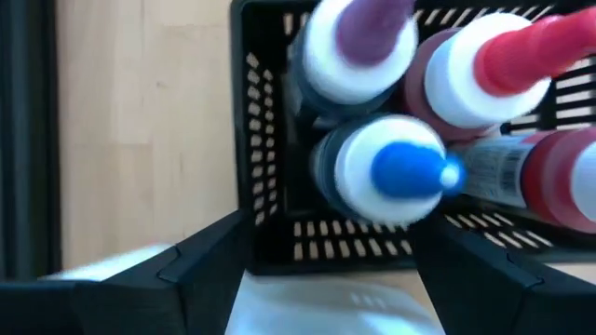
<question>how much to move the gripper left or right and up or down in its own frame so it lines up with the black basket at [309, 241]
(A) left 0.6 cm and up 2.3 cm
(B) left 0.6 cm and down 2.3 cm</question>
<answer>B</answer>
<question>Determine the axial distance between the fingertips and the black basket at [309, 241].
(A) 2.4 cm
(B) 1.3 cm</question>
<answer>A</answer>
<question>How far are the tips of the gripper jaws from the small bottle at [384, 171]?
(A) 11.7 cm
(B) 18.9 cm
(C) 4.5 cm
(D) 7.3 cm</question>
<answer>C</answer>
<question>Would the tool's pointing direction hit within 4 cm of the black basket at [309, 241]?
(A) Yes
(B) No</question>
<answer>A</answer>
